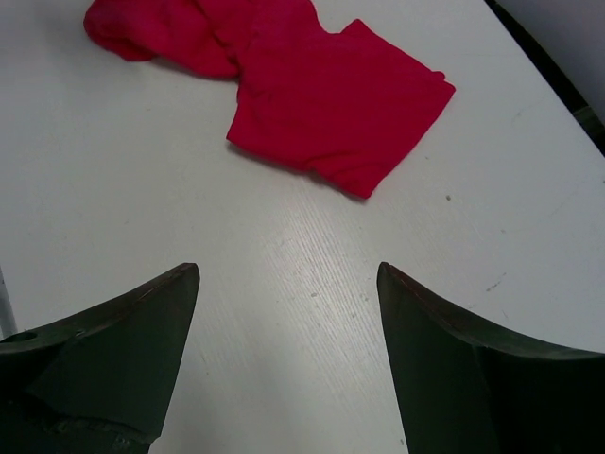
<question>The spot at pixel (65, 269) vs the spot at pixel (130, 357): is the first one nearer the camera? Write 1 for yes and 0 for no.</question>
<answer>0</answer>
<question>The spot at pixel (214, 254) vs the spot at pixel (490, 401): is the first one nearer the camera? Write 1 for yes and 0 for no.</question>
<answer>0</answer>
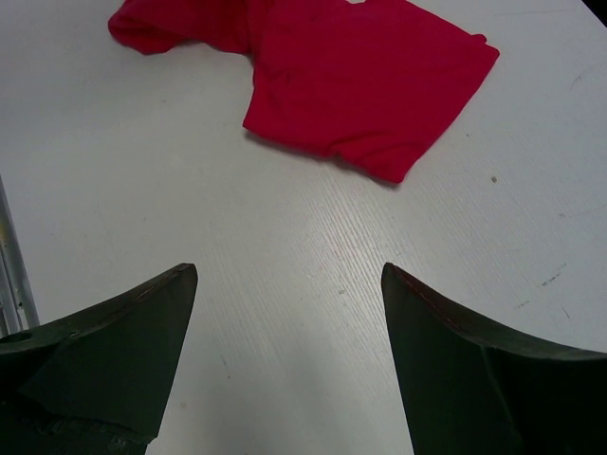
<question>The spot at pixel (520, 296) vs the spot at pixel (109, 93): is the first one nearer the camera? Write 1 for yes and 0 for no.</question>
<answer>1</answer>
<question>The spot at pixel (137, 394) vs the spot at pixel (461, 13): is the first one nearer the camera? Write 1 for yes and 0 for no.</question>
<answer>1</answer>
